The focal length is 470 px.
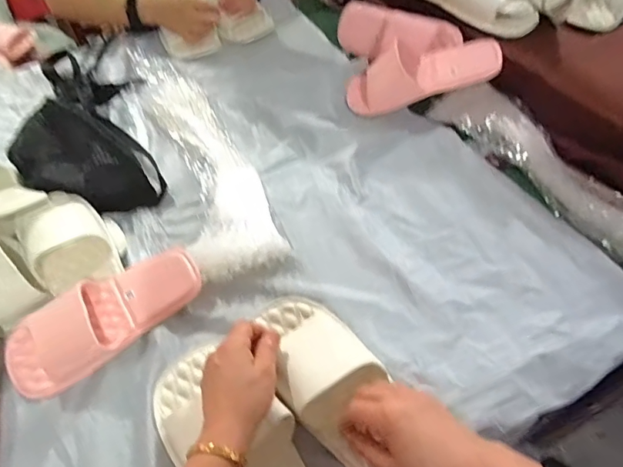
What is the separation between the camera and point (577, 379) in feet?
1.64

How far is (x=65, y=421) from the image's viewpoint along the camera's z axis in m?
0.47

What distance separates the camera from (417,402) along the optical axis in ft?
1.30

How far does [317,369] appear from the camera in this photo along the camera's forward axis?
47.4cm

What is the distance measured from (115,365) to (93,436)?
0.261 ft

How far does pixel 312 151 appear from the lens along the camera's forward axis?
2.351ft

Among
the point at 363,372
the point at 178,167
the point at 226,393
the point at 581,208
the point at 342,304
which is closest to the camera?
the point at 226,393

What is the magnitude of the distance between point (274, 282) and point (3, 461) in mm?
345

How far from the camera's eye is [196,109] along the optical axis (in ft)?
2.46

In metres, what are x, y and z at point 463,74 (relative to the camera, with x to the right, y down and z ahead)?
(0.220, -0.230, 0.733)

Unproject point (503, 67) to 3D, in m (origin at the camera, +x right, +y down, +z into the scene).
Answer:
(0.279, -0.240, 0.737)

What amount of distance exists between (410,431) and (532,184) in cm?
43.1

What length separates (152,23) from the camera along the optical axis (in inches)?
36.00

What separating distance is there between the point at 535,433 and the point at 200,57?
44.07 inches

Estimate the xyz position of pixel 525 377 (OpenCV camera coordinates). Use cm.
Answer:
(22.3, 15.2, 49.6)

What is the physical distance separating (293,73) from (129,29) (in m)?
0.36

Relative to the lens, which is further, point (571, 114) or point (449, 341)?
point (571, 114)

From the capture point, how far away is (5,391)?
0.49m

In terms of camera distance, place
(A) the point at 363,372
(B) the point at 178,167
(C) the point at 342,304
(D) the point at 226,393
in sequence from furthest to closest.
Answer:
(B) the point at 178,167, (C) the point at 342,304, (A) the point at 363,372, (D) the point at 226,393

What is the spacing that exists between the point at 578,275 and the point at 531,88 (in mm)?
284

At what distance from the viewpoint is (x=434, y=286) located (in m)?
0.57

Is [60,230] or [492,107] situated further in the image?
[492,107]
